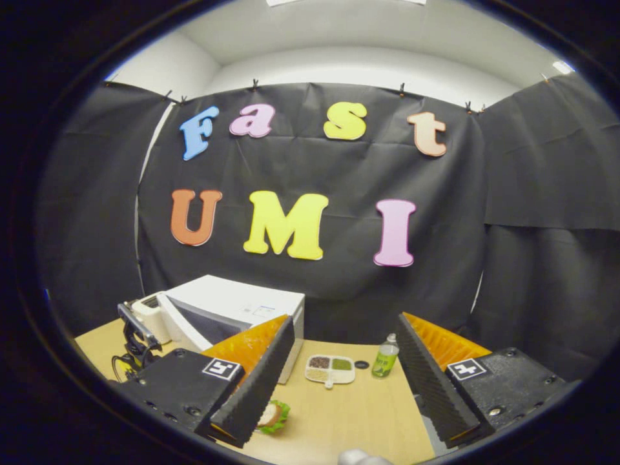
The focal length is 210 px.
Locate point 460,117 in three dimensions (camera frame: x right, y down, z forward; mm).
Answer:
(772, -728, 713)

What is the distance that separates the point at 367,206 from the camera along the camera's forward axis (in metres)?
0.84

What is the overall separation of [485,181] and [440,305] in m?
0.70

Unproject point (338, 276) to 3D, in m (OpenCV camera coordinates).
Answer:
(0.117, 0.206, 0.840)

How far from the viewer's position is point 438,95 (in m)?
0.74

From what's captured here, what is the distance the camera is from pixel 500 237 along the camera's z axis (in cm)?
57.2

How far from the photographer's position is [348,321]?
0.83 meters

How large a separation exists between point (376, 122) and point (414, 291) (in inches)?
35.70

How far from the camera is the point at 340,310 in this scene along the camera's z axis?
84.0cm

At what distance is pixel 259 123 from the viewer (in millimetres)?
897

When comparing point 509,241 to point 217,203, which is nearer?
point 509,241

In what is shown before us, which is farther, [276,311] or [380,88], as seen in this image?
[380,88]

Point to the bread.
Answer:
(272, 414)

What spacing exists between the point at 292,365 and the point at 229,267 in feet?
1.89

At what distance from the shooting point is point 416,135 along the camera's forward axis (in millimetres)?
782

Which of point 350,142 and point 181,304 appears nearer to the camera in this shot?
point 181,304

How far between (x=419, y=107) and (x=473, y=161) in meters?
0.43

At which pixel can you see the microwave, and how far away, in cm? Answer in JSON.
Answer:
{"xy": [240, 304], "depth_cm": 55.9}

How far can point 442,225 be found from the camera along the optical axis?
2.500ft
